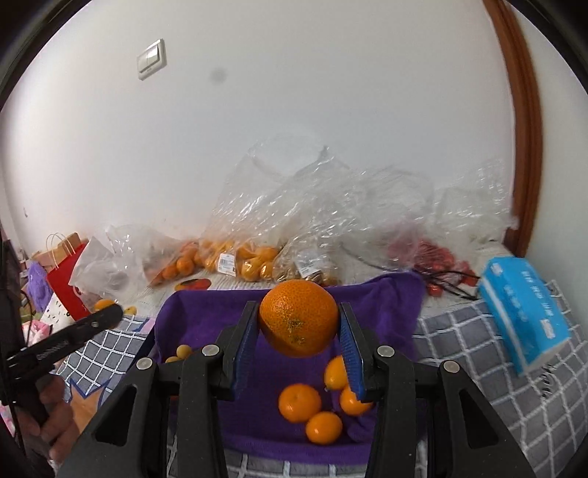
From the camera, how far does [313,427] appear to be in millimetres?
154

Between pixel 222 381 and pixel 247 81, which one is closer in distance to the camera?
pixel 222 381

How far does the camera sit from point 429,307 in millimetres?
271

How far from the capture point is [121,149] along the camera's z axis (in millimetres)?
414

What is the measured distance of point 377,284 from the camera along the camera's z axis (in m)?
0.284

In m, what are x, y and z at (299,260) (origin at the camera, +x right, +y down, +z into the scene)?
(0.001, 0.015, 0.361)

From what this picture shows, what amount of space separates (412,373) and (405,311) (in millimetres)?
231

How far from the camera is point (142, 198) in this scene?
1.580 ft

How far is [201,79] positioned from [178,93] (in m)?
0.063

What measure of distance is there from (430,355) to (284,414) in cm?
17.3

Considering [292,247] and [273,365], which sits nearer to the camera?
[273,365]

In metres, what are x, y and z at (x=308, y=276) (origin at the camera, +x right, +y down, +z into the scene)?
(0.016, 0.040, 0.351)

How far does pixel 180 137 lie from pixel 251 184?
22.2cm

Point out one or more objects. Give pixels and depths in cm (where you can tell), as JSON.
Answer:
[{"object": "rough-skinned orange", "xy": [298, 324], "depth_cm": 10.0}, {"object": "blue tissue pack", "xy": [522, 309]}]

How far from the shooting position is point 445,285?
0.281 meters

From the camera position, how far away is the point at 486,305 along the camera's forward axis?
22.7 centimetres

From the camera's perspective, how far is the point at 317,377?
0.723 feet
